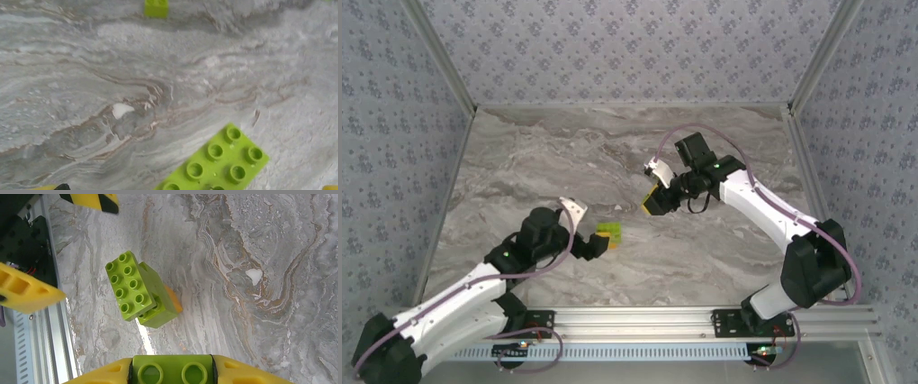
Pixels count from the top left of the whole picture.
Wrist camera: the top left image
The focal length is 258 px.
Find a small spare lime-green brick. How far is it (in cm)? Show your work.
Position in the image: (157, 2)
Edge pixels: (145, 3), (168, 5)
Size in the image = sqrt((168 - 145)**2 + (5 - 3)**2) = 23 px
Physical size ~ 3.2 cm
Distance = focal length * physical size / size in the image = 258 * 3.2 / 23 = 35.9 cm
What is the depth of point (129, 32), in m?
0.330
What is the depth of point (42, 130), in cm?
23.6
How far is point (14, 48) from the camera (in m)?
0.282
